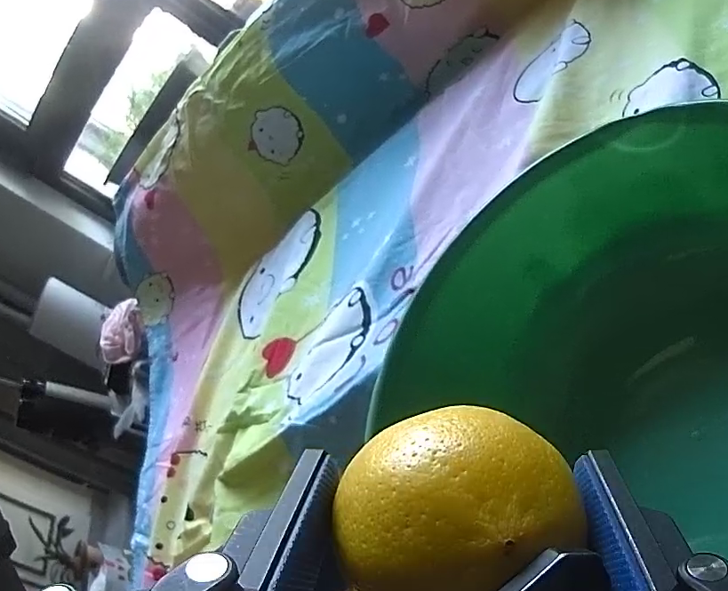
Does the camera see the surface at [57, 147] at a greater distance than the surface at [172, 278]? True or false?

true

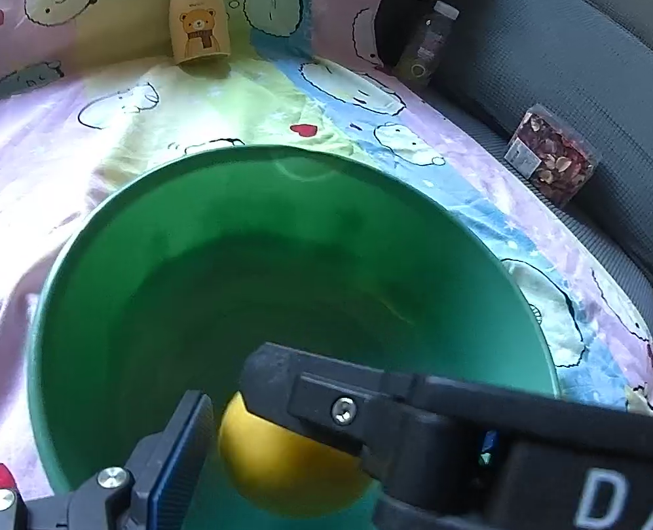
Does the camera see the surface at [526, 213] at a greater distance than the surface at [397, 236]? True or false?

true

